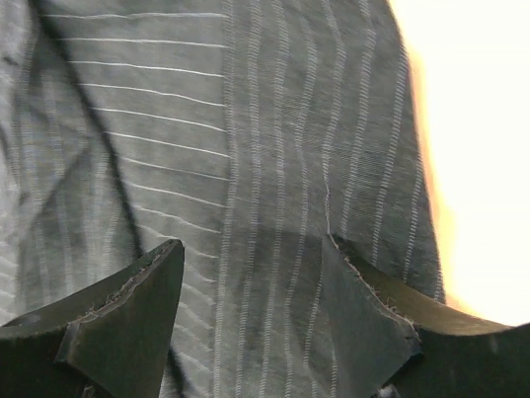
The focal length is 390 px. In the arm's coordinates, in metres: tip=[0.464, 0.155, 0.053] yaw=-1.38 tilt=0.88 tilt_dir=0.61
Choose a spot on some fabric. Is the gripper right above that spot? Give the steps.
Fabric: pixel (211, 102)
Spot straight below the gripper: (266, 240)
Offset right in the picture ≈ -0.023 m
Offset up in the picture ≈ 0.057 m
Picture right, in the arm's axes = (cos(yaw), sin(yaw)) = (cos(-1.38), sin(-1.38)) = (0.190, -0.982)
Picture up, in the arm's axes = (-sin(yaw), cos(yaw)) = (0.982, 0.190)
Move = offset right · picture right + offset up · picture up = -0.023 · (0.190, -0.982) + 0.057 · (0.982, 0.190) = (0.052, 0.033) m
Goal = tip + move = (0.464, 0.155) + (0.052, 0.033) = (0.516, 0.188) m
Length of the move = √(0.052² + 0.033²) = 0.062 m
Lined up (within 0.02 m)? 0.062 ≥ 0.02, so no
